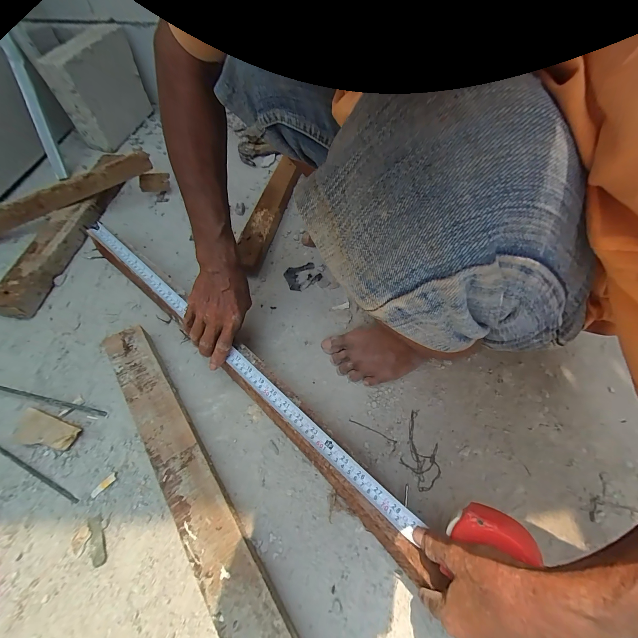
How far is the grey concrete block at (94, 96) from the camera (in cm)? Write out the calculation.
Edges: (59, 43), (123, 143)
Actual size ≈ 33.6 cm
Size in pixels = √((123 − 59)² + (143 − 43)²) = 119 px
Focal length ≈ 290 px
Distance = focal length × actual size / size in pixels = 290 × 33.6 / 119 = 81.9 cm
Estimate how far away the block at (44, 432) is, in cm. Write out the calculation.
Edges: (19, 420), (73, 444)
Actual size ≈ 8.7 cm
Size in pixels = √((73 − 19)² + (444 − 420)²) = 59 px
Distance = focal length × actual size / size in pixels = 290 × 8.7 / 59 = 42.8 cm
